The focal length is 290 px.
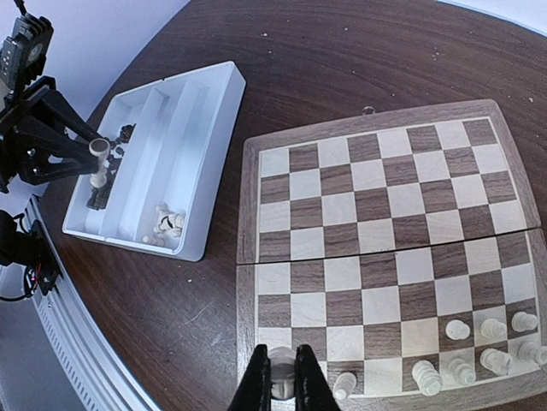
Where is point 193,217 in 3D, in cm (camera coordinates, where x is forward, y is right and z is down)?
(30.1, -9.0, 1.5)

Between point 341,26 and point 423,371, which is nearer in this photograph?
point 423,371

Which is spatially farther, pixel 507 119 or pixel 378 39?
pixel 378 39

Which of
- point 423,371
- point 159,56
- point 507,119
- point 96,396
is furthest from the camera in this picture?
point 159,56

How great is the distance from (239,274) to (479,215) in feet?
0.738

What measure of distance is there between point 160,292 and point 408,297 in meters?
0.274

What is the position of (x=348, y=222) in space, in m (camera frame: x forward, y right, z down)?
(0.250, 0.062, 0.017)

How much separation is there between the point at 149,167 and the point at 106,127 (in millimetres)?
153

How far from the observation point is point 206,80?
406mm

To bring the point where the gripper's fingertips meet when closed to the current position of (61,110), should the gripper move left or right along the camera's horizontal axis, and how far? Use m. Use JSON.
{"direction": "left", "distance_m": 0.183}

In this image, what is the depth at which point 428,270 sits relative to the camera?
0.691ft

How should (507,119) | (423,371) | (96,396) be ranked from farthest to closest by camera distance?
(96,396) > (507,119) > (423,371)

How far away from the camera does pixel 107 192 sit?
1.290 feet

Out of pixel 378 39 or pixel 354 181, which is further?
pixel 378 39

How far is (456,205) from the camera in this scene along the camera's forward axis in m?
0.219

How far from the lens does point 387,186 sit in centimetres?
24.9

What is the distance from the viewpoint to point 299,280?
0.245m

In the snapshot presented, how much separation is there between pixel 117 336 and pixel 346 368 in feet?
0.977

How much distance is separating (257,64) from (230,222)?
0.248 meters

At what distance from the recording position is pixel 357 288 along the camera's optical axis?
0.742ft

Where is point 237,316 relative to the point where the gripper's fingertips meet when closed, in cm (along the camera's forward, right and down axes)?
(16.2, -3.9, 5.0)

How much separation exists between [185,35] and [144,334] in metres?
0.577

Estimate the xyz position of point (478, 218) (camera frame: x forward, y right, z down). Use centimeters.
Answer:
(20.8, 17.2, 1.4)

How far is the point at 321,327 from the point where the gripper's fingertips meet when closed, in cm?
14.5

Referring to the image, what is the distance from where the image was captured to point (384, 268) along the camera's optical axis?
22.4cm

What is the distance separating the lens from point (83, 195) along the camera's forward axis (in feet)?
1.359

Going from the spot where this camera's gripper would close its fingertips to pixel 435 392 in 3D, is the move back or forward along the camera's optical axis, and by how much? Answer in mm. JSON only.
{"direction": "forward", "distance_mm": 42}
